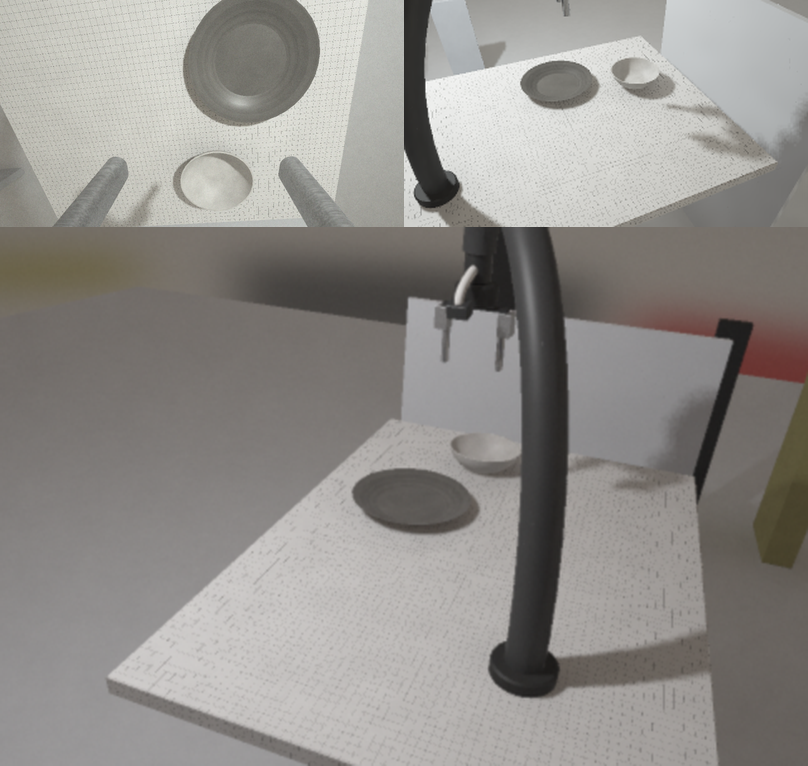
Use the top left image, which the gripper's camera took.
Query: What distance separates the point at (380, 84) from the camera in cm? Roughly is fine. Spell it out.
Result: one hundred fifteen centimetres
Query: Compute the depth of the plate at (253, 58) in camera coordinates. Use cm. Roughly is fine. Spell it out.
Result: thirty-five centimetres
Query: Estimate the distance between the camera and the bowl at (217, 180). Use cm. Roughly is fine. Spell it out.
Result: forty-five centimetres
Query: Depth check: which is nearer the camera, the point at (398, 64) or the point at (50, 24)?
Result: the point at (50, 24)
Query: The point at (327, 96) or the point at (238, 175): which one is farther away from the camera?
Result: the point at (238, 175)
